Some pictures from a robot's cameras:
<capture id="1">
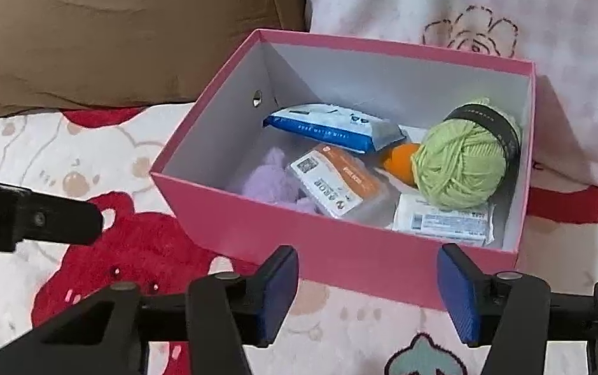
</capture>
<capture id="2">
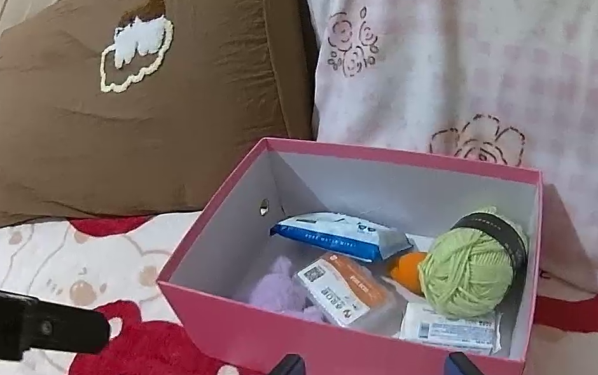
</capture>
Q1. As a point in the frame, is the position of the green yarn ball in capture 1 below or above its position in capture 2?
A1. above

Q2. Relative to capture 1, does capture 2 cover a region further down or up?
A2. up

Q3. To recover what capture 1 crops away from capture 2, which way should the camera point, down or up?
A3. up

